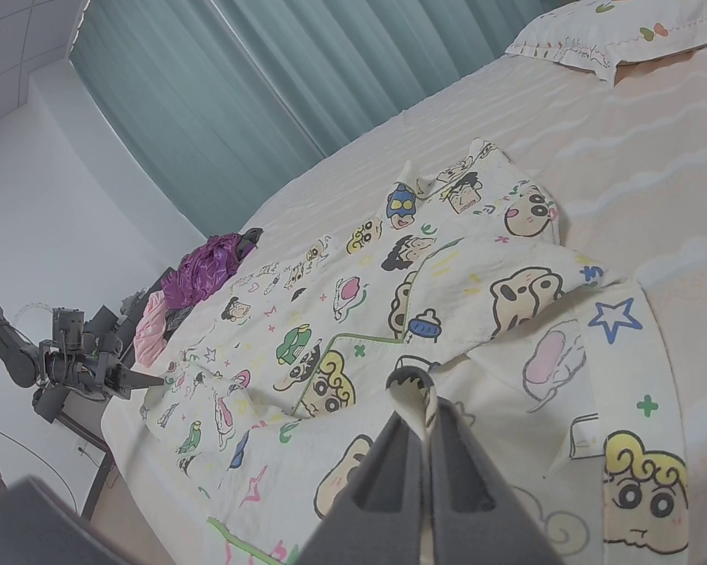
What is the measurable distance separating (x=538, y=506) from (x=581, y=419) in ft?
0.12

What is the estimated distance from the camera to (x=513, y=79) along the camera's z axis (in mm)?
464

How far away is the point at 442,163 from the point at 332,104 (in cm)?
141.5

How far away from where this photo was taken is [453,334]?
0.14 metres

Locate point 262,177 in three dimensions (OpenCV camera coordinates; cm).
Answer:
(-67.2, -73.0, 196.9)

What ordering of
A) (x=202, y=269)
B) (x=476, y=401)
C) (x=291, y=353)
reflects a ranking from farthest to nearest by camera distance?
(x=202, y=269), (x=291, y=353), (x=476, y=401)

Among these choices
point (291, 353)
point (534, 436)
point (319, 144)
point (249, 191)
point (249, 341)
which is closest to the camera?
point (534, 436)

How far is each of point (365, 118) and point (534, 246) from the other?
63.43 inches

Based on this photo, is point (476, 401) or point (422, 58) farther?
point (422, 58)

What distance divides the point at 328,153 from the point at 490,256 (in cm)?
175.2

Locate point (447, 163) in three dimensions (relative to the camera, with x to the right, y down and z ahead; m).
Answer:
(0.123, -0.160, 0.349)

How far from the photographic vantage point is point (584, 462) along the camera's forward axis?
0.239 ft

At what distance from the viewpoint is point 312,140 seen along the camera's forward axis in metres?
1.66

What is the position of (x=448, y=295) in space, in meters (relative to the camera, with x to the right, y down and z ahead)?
(0.052, 0.008, 0.151)

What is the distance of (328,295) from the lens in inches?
11.46

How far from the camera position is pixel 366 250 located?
11.42 inches

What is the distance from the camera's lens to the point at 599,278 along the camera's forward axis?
10.2 centimetres

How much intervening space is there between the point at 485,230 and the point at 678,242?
114 millimetres

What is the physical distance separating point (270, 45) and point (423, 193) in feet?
5.54

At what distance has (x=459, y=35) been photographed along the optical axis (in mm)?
1009

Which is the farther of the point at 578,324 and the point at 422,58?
the point at 422,58

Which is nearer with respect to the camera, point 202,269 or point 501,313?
point 501,313

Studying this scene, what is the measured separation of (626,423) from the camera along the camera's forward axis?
0.221 ft
